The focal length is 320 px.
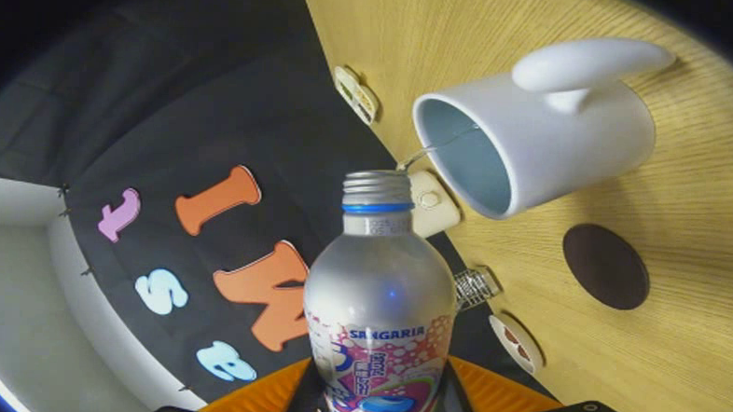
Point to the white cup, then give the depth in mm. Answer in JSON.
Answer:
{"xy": [535, 141], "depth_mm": 93}

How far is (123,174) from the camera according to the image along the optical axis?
2.886 ft

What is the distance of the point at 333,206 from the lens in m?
0.780

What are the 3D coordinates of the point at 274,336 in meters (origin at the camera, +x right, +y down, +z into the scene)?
(-0.253, 0.434, 0.757)

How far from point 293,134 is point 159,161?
1.550ft

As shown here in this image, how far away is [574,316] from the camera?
25.3 centimetres

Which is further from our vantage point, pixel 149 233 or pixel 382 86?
pixel 149 233

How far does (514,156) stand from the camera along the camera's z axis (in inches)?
3.73

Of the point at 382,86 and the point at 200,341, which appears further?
the point at 200,341

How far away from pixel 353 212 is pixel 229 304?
0.837 metres

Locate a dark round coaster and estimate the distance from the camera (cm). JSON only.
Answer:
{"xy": [605, 266], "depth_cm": 17.4}

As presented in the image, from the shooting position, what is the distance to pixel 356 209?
0.368ft

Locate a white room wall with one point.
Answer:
(8,281)

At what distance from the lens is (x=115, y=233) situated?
87.5cm

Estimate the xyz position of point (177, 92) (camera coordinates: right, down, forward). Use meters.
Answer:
(-0.613, -0.529, 0.840)

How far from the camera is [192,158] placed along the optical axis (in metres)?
0.841

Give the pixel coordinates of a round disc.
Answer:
[517,341]

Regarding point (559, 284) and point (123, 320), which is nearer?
point (559, 284)

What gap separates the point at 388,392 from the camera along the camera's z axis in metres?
0.098

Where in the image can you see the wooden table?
(716, 215)

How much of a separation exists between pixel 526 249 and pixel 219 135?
85.7 cm

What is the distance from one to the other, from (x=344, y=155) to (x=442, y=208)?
1.401 ft

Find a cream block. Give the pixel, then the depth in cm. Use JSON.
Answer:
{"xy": [433, 200], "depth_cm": 43.2}
